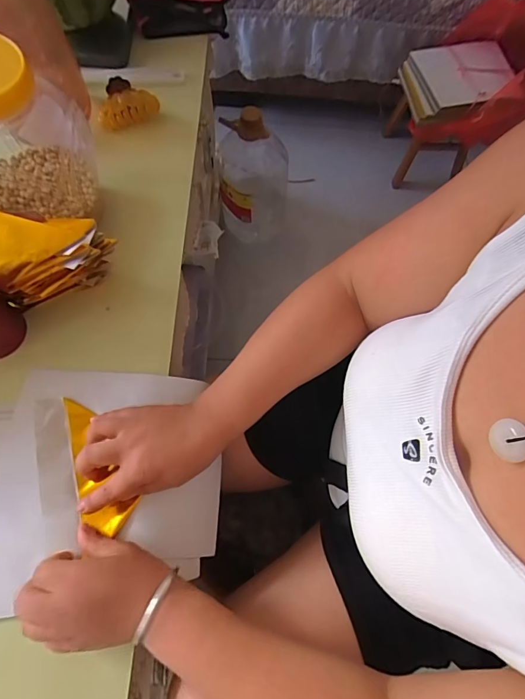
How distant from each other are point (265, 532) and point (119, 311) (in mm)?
448

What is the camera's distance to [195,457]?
405 mm

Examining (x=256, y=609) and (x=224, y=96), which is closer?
(x=256, y=609)

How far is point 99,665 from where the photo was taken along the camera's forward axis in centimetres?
37.4

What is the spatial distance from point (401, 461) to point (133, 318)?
0.36 metres

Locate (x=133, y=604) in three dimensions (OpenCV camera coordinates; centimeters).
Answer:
(-10.7, 21.4, 34.2)

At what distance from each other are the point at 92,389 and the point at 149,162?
1.064 ft

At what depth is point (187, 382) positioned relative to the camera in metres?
0.48

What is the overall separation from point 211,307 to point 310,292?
0.52 m

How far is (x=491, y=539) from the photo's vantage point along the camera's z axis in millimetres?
230

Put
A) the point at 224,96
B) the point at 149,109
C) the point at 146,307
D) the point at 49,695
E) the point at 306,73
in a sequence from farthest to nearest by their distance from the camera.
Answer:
the point at 224,96, the point at 306,73, the point at 149,109, the point at 146,307, the point at 49,695

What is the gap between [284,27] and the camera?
103.9cm

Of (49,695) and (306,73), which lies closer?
(49,695)

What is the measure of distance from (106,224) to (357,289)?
1.104 ft

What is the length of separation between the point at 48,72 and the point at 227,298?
0.81m

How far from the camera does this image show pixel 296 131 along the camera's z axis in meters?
1.30

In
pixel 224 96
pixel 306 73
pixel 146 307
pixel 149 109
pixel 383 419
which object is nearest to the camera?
pixel 383 419

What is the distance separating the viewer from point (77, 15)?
1.999 feet

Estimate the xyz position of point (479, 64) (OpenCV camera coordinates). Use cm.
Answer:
(53.3, -69.5, 99.1)

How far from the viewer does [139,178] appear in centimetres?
57.3

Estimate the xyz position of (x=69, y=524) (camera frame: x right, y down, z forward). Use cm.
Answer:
(-19.0, 17.4, 41.1)

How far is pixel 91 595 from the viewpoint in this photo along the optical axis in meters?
0.34

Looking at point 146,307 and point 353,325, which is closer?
point 353,325
